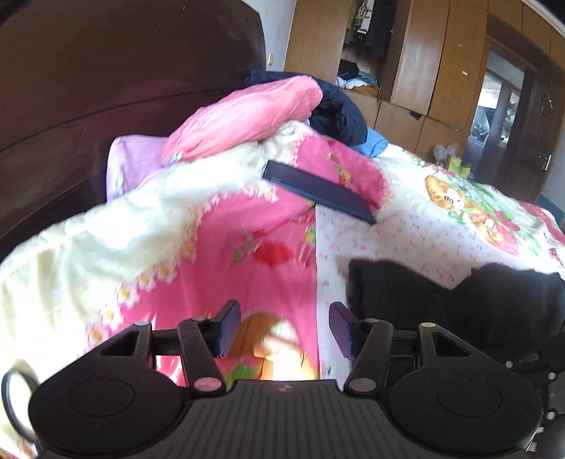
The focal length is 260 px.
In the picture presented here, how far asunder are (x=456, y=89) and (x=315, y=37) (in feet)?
4.170

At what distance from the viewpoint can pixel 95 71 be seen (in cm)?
28.8

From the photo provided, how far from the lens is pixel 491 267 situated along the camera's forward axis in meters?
0.341

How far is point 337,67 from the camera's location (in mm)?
1801

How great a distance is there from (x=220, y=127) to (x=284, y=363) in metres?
0.381

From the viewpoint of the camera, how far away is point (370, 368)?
66mm

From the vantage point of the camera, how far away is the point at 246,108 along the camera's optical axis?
43.7cm

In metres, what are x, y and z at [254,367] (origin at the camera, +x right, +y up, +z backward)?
(-0.024, -0.098, -0.193)

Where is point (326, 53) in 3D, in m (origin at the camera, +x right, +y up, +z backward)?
(0.344, 1.567, -1.748)

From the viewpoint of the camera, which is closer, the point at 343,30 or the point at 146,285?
the point at 146,285

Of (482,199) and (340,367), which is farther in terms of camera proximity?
(482,199)

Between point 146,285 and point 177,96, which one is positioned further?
point 177,96

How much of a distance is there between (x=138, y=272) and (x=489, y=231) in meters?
0.803

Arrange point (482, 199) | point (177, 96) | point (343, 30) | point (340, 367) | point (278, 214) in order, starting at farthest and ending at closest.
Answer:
point (343, 30) > point (482, 199) > point (177, 96) > point (278, 214) > point (340, 367)

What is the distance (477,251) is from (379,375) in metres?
0.542

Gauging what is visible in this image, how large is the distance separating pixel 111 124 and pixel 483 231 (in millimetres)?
915

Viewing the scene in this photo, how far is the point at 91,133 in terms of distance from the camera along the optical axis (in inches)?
13.12

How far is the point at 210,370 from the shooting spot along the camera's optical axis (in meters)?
0.066

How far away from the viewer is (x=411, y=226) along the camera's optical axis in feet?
1.585

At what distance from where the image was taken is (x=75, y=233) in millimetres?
258

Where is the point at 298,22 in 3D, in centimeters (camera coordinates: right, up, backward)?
(11.9, 184.3, -162.7)

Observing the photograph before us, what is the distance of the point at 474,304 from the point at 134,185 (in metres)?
0.594

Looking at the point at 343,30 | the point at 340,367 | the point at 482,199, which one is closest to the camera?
the point at 340,367
